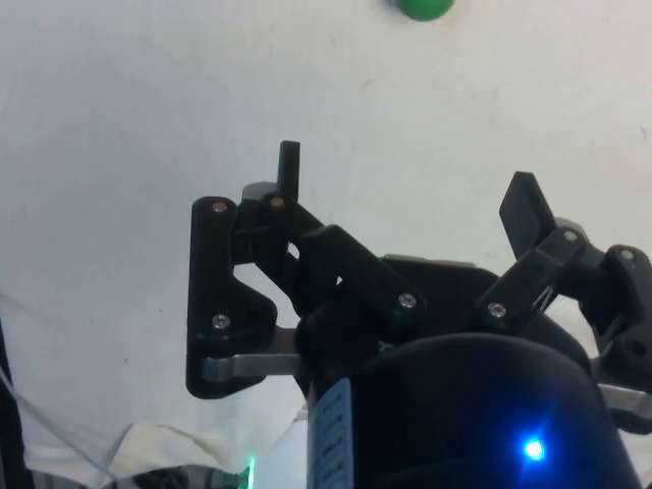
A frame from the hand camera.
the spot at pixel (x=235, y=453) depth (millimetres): 716
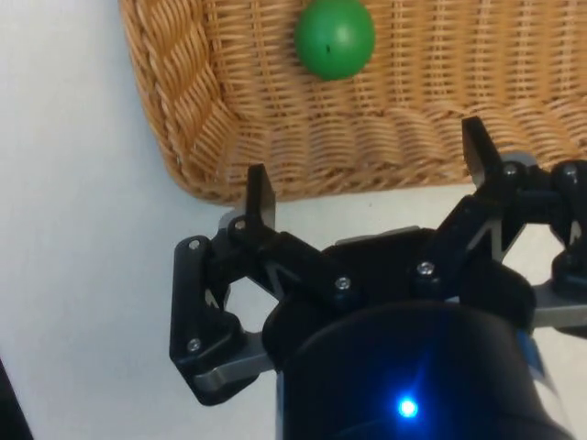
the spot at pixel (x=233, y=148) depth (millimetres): 343
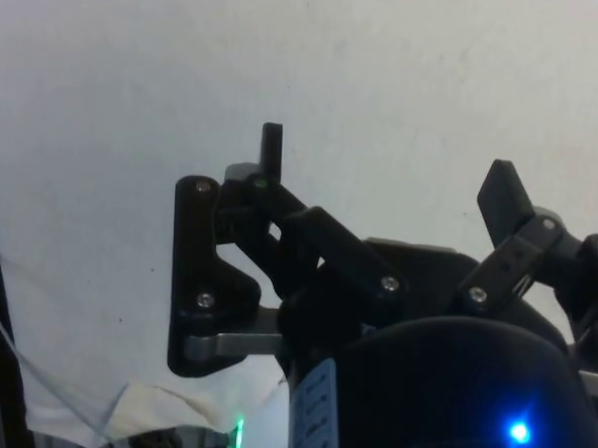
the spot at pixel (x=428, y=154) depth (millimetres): 555
